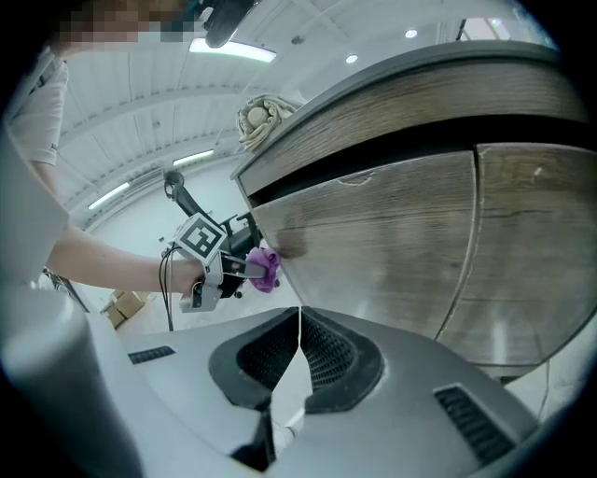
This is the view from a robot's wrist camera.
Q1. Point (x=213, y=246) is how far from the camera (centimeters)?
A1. About 21.6 centimeters

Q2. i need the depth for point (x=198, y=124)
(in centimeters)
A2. About 224.7 centimeters

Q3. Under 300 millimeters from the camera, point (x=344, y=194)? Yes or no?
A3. Yes

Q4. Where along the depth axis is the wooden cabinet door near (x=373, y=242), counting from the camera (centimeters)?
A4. About 18.1 centimeters

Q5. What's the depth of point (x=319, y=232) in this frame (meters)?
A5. About 0.233 meters

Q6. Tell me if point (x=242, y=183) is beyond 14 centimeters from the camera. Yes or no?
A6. Yes

